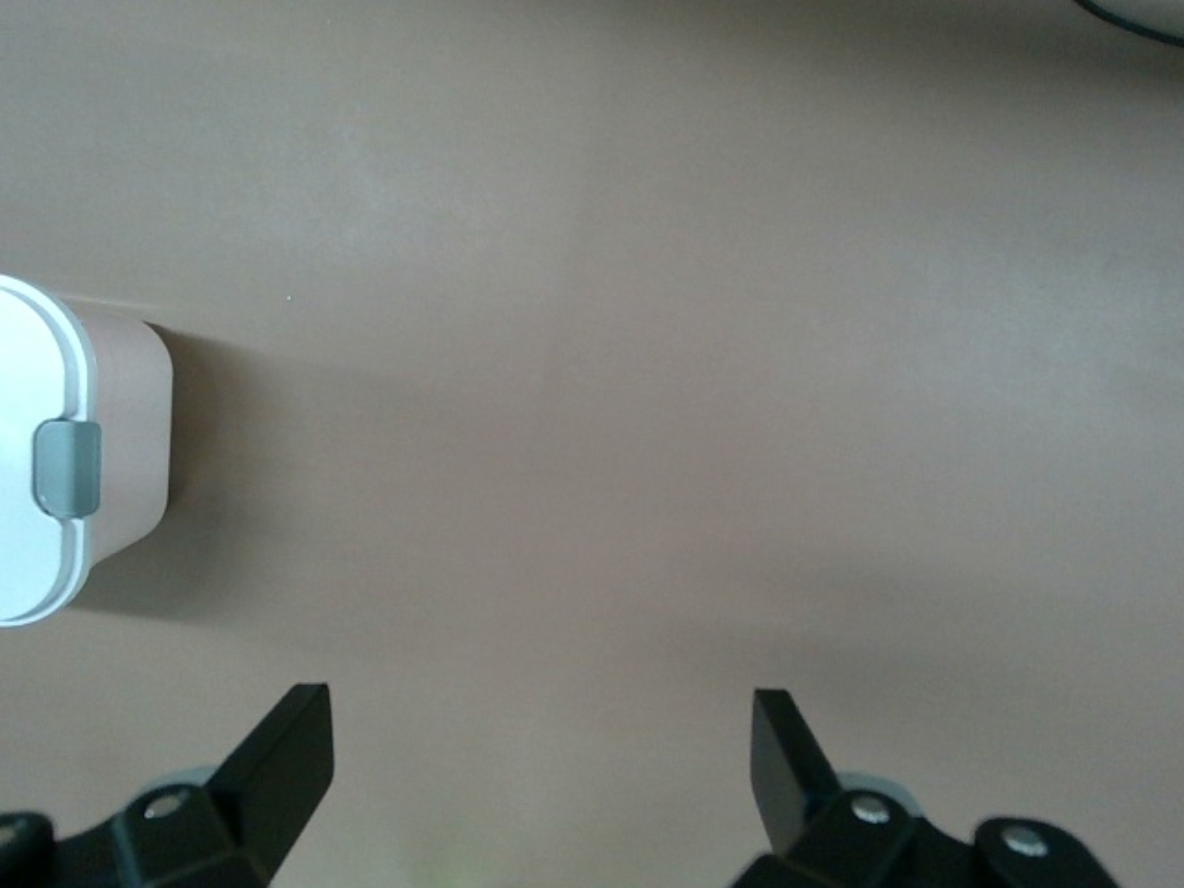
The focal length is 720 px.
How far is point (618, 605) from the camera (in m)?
0.634
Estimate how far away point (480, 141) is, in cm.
58.0
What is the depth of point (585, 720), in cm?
65.1
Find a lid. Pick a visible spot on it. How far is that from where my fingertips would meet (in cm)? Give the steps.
Where the fingertips would meet: at (549, 707), depth ≈ 16.4 cm
Lid: at (50, 443), depth ≈ 45.2 cm
Forward = object depth − fingertip depth = 45.2 − 16.4 = 28.8 cm
Right of the fingertips ≈ -33.7 cm
Down from the fingertips ≈ -6.2 cm
Total distance = √(forward² + right² + down²) = √(28.8² + (-33.7)² + (-6.2)²) = 44.8 cm
